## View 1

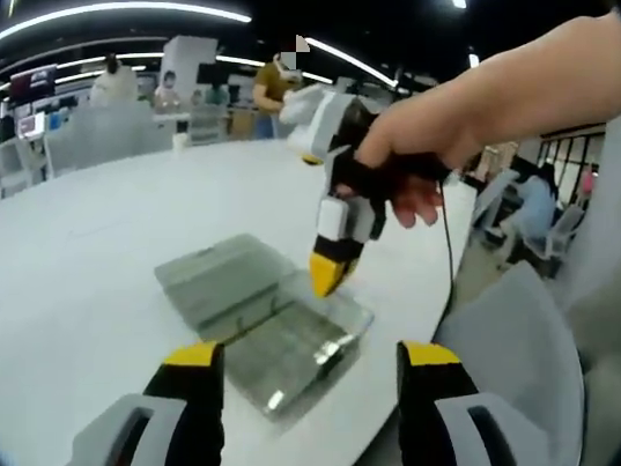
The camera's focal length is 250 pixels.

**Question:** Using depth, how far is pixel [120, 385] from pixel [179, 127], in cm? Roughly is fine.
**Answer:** 300 centimeters

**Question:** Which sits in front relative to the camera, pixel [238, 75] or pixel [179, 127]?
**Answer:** pixel [179, 127]

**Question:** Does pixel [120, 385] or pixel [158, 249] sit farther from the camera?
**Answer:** pixel [158, 249]

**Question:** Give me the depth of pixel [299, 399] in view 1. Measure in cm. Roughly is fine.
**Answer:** 21 centimeters

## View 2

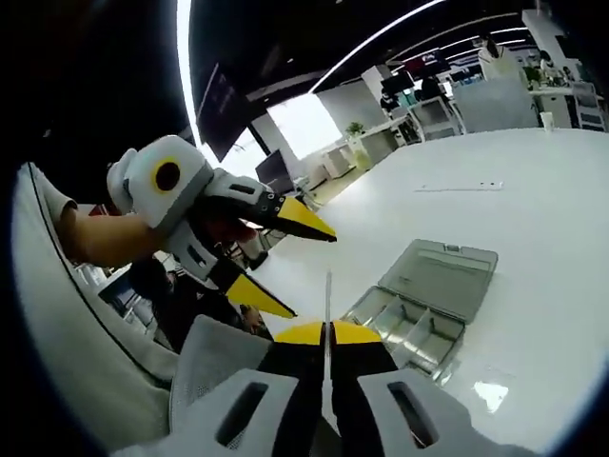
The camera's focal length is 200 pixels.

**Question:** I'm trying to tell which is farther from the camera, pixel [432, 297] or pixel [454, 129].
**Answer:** pixel [454, 129]

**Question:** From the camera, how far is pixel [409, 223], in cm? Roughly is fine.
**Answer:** 46 centimeters

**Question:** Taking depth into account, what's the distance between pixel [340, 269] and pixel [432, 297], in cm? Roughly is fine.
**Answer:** 25 centimeters

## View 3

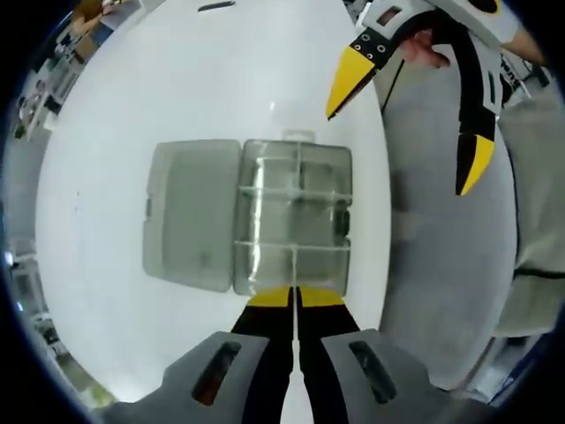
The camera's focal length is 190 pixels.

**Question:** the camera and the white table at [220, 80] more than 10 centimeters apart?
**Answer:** yes

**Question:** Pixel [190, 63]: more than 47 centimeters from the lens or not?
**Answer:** no

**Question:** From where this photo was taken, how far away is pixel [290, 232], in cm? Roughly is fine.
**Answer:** 22 centimeters

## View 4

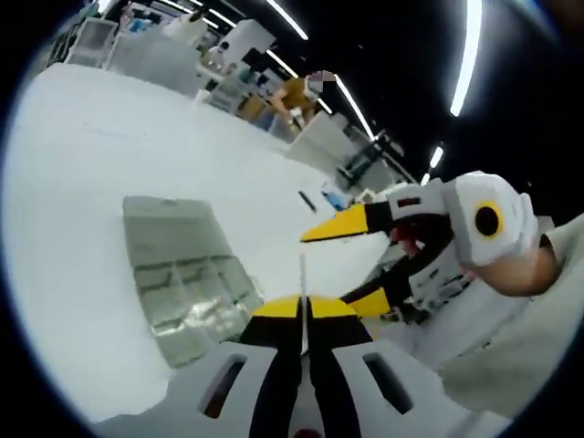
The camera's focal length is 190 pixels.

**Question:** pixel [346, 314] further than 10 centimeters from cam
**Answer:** no

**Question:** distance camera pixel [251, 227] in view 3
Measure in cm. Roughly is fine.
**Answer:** 22 centimeters

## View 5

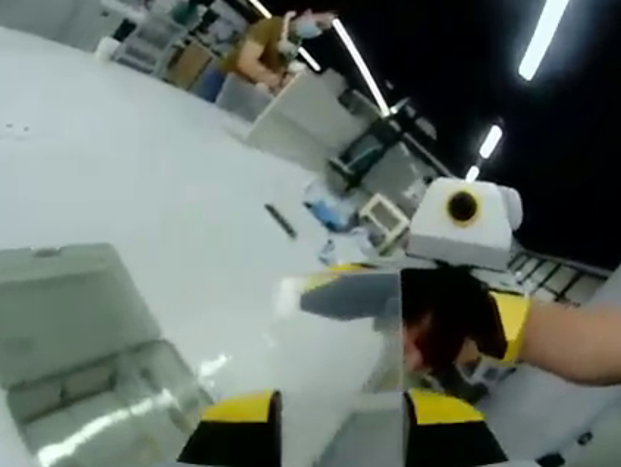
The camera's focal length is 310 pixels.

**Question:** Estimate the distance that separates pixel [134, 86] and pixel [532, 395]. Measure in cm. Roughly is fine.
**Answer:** 285 centimeters

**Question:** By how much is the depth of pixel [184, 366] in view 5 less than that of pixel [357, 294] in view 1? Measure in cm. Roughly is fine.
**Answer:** 13 centimeters

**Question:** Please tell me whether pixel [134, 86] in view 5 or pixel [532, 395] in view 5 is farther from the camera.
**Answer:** pixel [532, 395] in view 5

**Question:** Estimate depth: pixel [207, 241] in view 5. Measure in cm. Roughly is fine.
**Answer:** 49 centimeters

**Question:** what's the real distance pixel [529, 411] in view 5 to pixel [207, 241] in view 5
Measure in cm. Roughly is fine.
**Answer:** 234 centimeters

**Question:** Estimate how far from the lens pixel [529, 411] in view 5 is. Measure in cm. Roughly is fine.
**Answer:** 153 centimeters

